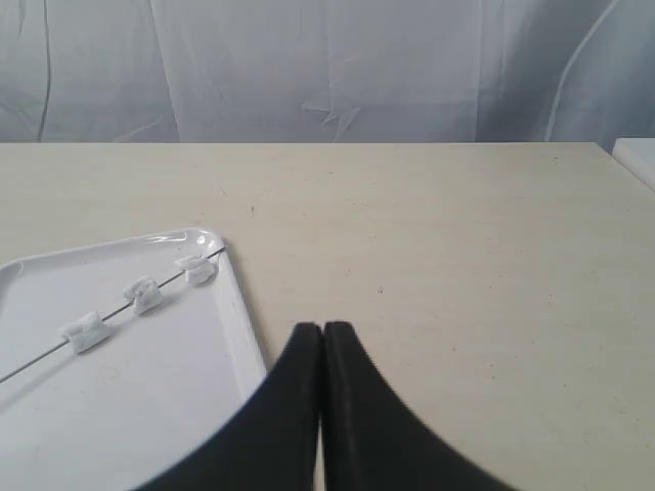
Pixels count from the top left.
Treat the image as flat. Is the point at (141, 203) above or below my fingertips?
above
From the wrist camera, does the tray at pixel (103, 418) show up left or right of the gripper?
left
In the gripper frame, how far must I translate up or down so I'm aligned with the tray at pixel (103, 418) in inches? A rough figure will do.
6 down
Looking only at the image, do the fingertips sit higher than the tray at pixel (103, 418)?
yes
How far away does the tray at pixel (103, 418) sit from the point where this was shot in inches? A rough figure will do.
13
